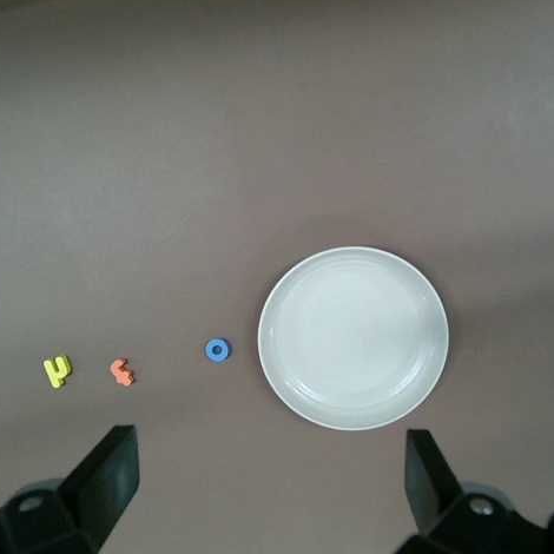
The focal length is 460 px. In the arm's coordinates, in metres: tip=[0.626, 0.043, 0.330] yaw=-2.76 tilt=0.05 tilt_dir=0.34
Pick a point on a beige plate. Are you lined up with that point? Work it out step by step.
Beige plate: at (354, 336)
Spot straight below the gripper: (308, 293)
Error right in the picture: about 0.049 m
Error up in the picture: about -0.048 m
Picture right, in the arm's axes = (cos(yaw), sin(yaw)) = (cos(-2.76), sin(-2.76)) = (-0.928, -0.372)
Picture up, in the arm's axes = (-sin(yaw), cos(yaw)) = (0.372, -0.928)
Move = error right * picture right + error up * picture up = 0.049 * (-0.928, -0.372) + (-0.048) * (0.372, -0.928) = (-0.063, 0.026) m
New position = tip + move = (0.626, 0.043) + (-0.063, 0.026) = (0.563, 0.069) m
Length of the move = sqrt((-0.063)^2 + 0.026^2) = 0.068 m
Lined up (within 0.02 m)? 0.068 >= 0.02, so no
